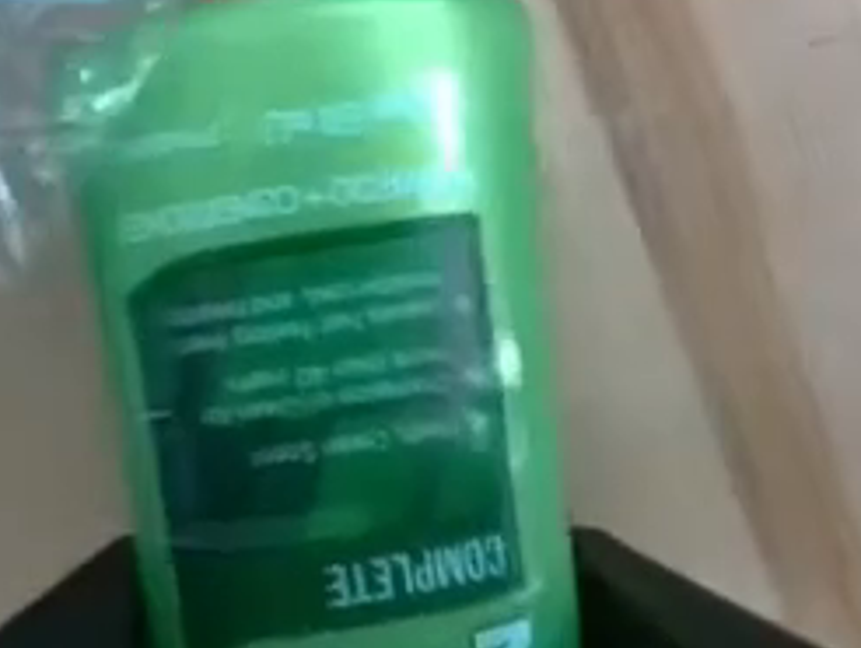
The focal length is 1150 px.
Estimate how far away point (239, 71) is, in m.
0.081
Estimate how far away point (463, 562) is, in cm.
8.4
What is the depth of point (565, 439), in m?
0.104
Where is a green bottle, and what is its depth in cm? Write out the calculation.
Position in the image: (302, 169)
Opposite edges: (139, 539), (560, 502)
Apparent span = √((560 − 139)² + (539 − 502)²) = 423 px
True span ≈ 3.2 cm
Distance = focal length × true span / apparent span = 1150 × 3.2 / 423 = 8.7 cm
